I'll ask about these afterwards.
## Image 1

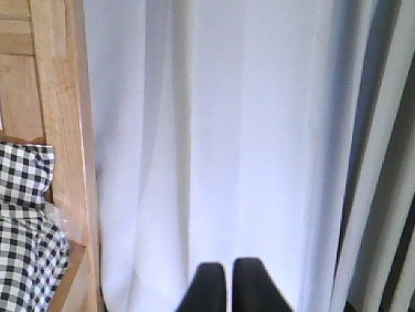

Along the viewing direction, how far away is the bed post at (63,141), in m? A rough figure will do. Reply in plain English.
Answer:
The distance from the camera to the bed post at (63,141) is 0.89 metres.
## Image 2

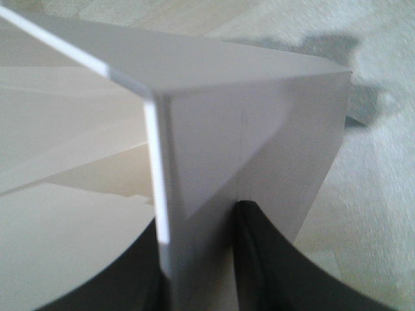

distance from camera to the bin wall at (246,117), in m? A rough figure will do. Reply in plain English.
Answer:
The bin wall at (246,117) is at a depth of 0.10 metres.
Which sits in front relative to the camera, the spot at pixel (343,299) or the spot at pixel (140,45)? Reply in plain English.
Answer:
In the comparison between the spot at pixel (343,299) and the spot at pixel (140,45), the closer to the camera is the spot at pixel (343,299).
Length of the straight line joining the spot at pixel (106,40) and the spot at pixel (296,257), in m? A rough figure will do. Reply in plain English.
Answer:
The real-world distance between the spot at pixel (106,40) and the spot at pixel (296,257) is approximately 0.08 metres.
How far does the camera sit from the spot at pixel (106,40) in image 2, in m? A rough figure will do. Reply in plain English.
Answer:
The spot at pixel (106,40) in image 2 is at a depth of 0.09 metres.
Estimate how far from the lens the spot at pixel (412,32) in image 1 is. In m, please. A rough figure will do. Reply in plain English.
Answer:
The estimated depth of the spot at pixel (412,32) in image 1 from the camera is 0.99 metres.
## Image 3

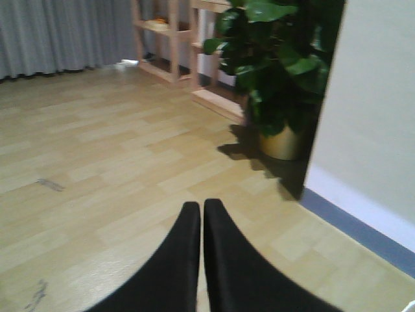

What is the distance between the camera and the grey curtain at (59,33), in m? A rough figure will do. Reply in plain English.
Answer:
Relative to the camera, the grey curtain at (59,33) sits at a depth of 2.97 metres.
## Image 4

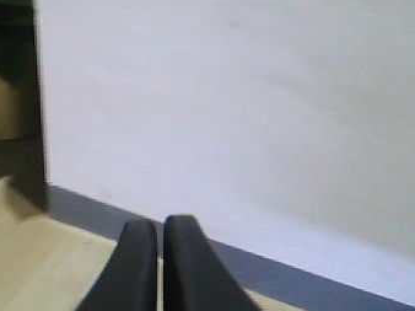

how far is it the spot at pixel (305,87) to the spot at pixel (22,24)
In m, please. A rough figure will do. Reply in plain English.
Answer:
The spot at pixel (305,87) and the spot at pixel (22,24) are 0.79 metres apart.
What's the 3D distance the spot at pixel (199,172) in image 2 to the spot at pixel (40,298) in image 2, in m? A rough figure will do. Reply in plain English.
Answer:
Measured in 3D, the distance from the spot at pixel (199,172) in image 2 to the spot at pixel (40,298) in image 2 is 0.24 metres.
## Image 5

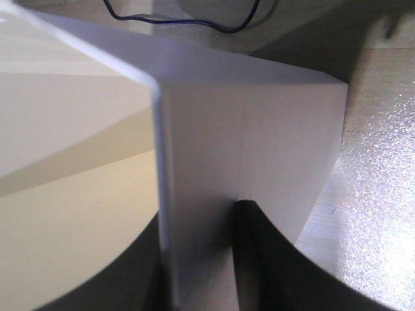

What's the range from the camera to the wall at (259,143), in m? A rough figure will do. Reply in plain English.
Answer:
The wall at (259,143) has a depth from the camera of 0.13 metres.
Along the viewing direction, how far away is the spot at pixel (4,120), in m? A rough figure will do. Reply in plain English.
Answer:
The spot at pixel (4,120) sits 0.33 metres from the camera.
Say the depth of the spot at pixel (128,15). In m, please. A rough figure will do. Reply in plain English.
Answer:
From the look of it, the spot at pixel (128,15) is 0.76 metres from the camera.
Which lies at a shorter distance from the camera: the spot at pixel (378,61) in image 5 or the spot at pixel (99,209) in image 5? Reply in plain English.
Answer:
Comparing the spot at pixel (378,61) in image 5 and the spot at pixel (99,209) in image 5, the smaller distance from the camera belongs to the spot at pixel (99,209) in image 5.
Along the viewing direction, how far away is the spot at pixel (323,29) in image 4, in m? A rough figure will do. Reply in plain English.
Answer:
The range from the camera to the spot at pixel (323,29) in image 4 is 1.05 metres.
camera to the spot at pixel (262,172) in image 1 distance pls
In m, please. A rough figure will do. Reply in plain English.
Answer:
The distance between the lens and the spot at pixel (262,172) in image 1 is 1.01 metres.
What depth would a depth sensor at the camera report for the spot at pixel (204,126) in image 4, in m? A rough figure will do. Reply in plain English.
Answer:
Relative to the camera, the spot at pixel (204,126) in image 4 sits at a depth of 1.24 metres.
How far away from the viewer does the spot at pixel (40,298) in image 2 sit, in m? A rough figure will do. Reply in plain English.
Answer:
The spot at pixel (40,298) in image 2 is at a depth of 0.25 metres.
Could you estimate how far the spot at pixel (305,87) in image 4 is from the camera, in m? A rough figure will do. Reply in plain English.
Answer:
In camera coordinates, the spot at pixel (305,87) in image 4 has a depth of 1.11 metres.
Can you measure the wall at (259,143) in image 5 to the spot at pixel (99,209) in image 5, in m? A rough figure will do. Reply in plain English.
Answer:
distance from the wall at (259,143) in image 5 to the spot at pixel (99,209) in image 5 is roughly 0.29 metres
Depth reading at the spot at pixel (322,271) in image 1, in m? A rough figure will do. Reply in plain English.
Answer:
From the lens, the spot at pixel (322,271) in image 1 is about 1.22 metres away.
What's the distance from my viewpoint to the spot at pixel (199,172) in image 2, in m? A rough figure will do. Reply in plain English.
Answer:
Relative to the camera, the spot at pixel (199,172) in image 2 sits at a depth of 0.08 metres.
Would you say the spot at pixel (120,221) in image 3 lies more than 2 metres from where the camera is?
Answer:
no
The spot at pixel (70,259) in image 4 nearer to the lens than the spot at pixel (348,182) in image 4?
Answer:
no
